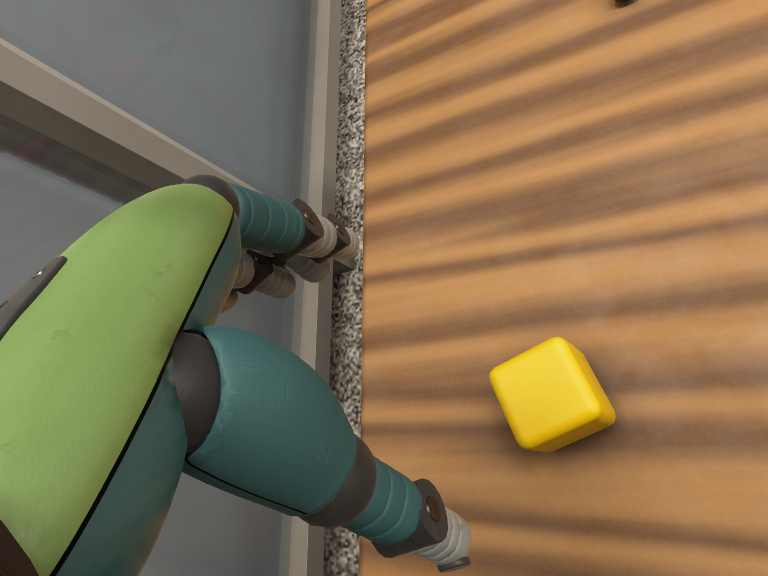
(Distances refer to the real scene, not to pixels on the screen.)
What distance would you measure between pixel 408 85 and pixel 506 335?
0.303m

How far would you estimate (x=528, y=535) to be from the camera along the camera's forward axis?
38.7cm

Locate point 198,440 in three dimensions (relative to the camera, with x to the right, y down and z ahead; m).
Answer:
(-0.033, 0.027, 0.095)

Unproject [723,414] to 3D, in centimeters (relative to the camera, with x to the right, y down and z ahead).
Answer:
(21.8, 8.1, 34.5)

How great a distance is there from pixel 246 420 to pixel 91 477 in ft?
0.094

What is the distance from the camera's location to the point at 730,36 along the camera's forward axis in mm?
411

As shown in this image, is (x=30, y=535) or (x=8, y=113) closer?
(x=30, y=535)

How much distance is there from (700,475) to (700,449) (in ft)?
0.053

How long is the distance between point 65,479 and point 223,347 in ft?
0.112

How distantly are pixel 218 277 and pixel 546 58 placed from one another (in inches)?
18.62

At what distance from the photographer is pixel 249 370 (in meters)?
0.098

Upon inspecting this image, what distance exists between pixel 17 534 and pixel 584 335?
394mm

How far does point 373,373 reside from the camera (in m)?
0.498

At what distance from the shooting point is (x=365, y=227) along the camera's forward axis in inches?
21.90

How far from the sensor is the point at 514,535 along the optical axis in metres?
0.392

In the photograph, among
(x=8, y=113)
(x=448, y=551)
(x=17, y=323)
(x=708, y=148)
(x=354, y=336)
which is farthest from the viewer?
(x=354, y=336)

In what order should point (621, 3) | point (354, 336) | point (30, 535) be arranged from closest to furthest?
1. point (30, 535)
2. point (621, 3)
3. point (354, 336)

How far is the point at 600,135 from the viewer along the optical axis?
1.459 ft

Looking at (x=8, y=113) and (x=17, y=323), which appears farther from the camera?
(x=8, y=113)

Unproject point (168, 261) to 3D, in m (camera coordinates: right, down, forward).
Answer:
(-0.041, -0.005, 0.103)

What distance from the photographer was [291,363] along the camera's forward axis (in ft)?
0.349

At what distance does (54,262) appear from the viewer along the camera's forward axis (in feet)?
0.335

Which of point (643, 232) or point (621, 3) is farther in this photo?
point (621, 3)
